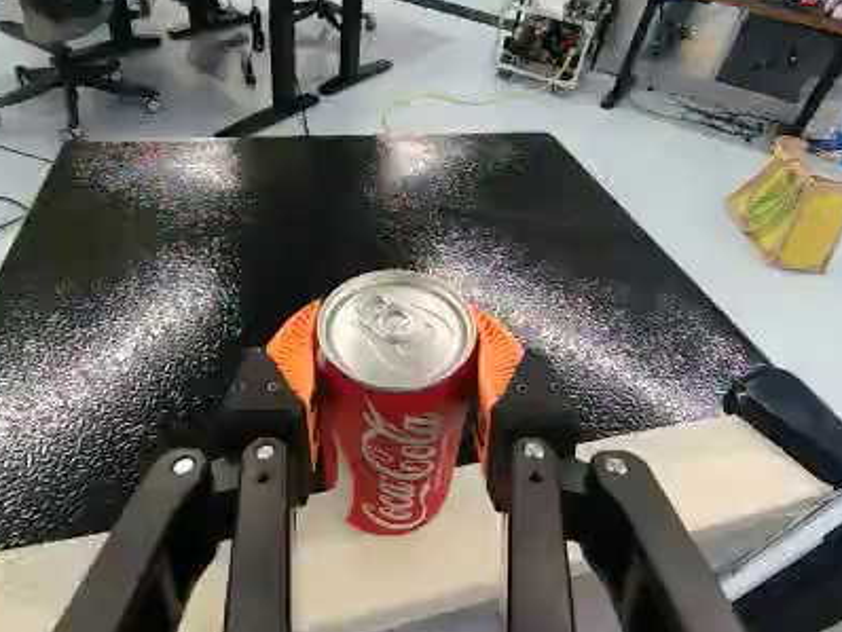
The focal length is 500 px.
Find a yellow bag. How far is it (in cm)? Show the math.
Position in the image: (792, 210)
Edge pixels: (751, 178), (839, 237)
Size in pixels = sqrt((839 - 751)^2 + (237 - 178)^2) = 106 px
True size: about 37.3 cm
Distance = focal length * true size / size in pixels = 500 * 37.3 / 106 = 175.9 cm
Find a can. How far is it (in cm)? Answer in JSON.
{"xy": [392, 330], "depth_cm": 17.2}
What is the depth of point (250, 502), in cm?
11.4
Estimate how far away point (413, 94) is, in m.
2.615
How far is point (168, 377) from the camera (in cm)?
27.0
